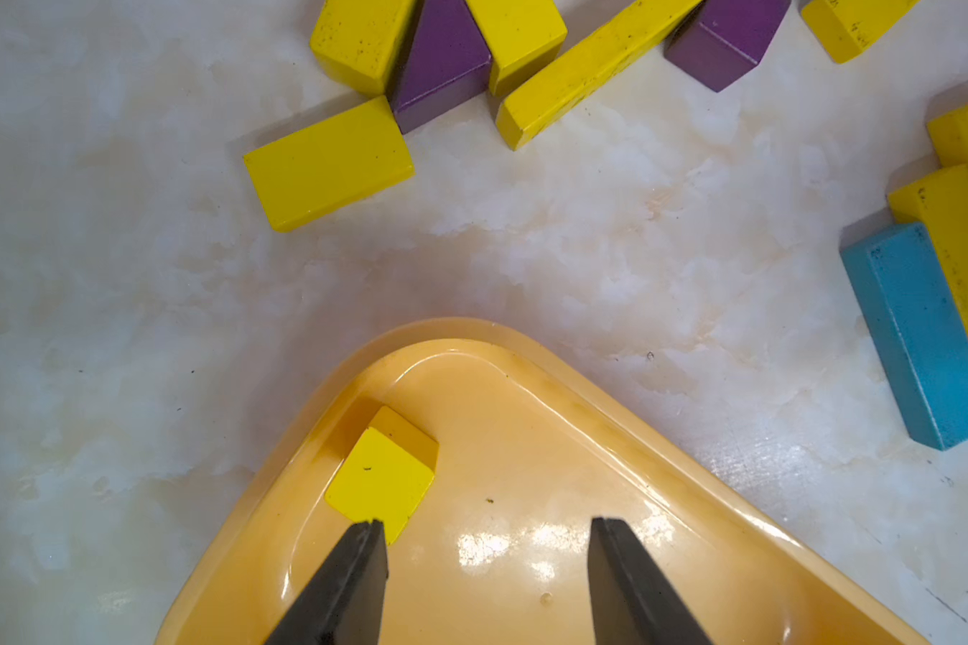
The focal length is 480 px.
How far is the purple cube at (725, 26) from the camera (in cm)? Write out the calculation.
Real span ≈ 3.0 cm
Opposite edges: (699, 9), (764, 52)
Span in pixels = √((764 − 699)² + (52 − 9)²) = 78 px
Depth = focal length × real span / span in pixels = 480 × 3.0 / 78 = 18.5 cm
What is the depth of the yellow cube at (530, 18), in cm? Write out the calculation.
Real span ≈ 2.9 cm
Opposite edges: (486, 41), (556, 6)
Span in pixels = √((556 − 486)² + (41 − 6)²) = 78 px
Depth = focal length × real span / span in pixels = 480 × 2.9 / 78 = 17.8 cm
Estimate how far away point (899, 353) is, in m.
0.210
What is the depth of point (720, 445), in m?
0.215
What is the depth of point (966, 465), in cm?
22.4
